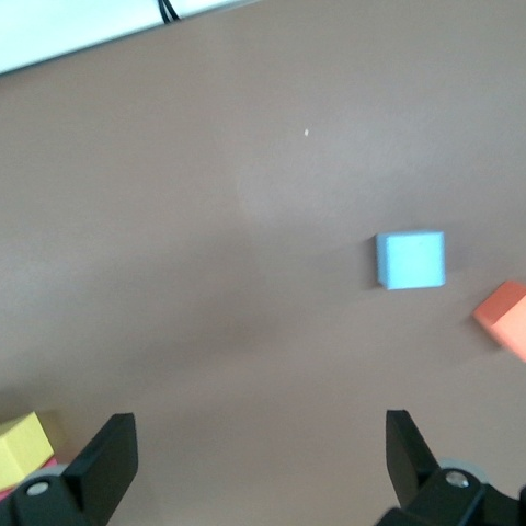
Question: Give the two-axis move, ignoring depth, that centers the gripper on the light blue block @ (x=410, y=256). A rough figure will do.
Answer: Correction is 15 centimetres right and 3 centimetres up.

Question: Euclidean distance, fingertips → the orange cube @ (x=517, y=315)? A rough figure will do.
Answer: It measures 41 centimetres.

Question: What's the approach distance from the fingertips to the light blue block @ (x=410, y=256)? A rough figure will do.
Answer: Around 31 centimetres forward.

